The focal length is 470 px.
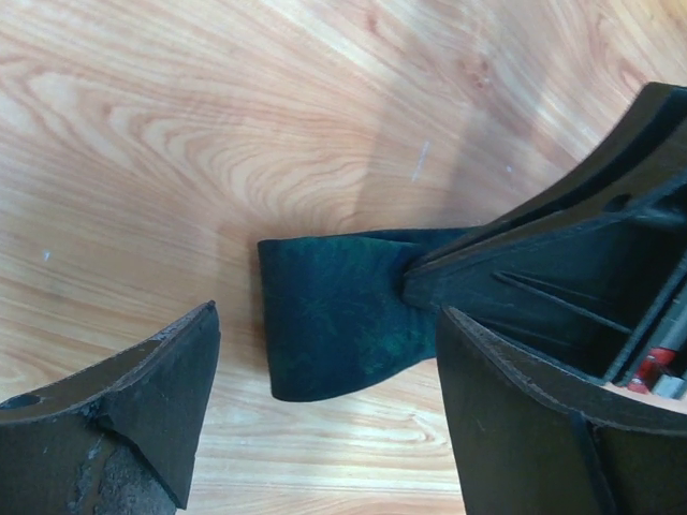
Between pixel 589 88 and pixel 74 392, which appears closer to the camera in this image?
pixel 74 392

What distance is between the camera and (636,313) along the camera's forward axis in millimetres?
158

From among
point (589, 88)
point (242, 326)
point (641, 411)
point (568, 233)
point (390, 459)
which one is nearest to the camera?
point (641, 411)

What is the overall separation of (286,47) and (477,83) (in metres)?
0.116

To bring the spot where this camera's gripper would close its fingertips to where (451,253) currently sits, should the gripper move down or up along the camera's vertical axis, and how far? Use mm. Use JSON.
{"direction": "up", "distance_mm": 20}

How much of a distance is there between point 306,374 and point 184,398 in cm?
6.2

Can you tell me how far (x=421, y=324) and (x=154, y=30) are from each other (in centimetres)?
15.0

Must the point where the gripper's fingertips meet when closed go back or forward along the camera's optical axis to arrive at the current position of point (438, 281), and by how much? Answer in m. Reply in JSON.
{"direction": "forward", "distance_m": 0.029}

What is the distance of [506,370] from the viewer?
0.094 m

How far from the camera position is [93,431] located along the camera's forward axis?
2.68 inches

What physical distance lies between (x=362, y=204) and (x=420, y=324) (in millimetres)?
59

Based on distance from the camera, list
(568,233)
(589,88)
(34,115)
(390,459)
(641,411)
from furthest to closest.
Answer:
(589,88) > (390,459) > (568,233) > (34,115) > (641,411)

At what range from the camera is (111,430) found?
0.242ft

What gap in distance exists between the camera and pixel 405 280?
0.184m

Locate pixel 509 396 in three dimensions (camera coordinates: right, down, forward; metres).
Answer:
(0.032, 0.027, 0.091)

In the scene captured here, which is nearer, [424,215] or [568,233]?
[568,233]

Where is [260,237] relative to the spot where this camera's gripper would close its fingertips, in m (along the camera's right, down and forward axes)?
(-0.027, -0.026, 0.032)

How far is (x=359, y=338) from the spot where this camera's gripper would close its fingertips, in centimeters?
3.4

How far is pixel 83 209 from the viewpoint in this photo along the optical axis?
14.5 centimetres

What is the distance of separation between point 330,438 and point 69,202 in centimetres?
14.1

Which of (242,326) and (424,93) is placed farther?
(424,93)

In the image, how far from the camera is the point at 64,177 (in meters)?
0.142

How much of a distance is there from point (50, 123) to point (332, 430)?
0.160 metres

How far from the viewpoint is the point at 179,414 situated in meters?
0.107

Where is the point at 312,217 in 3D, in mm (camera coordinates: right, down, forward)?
(-13, -17, 195)

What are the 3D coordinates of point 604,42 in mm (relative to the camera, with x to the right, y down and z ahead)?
(183, -150, 327)

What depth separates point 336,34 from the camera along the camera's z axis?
7.79 inches
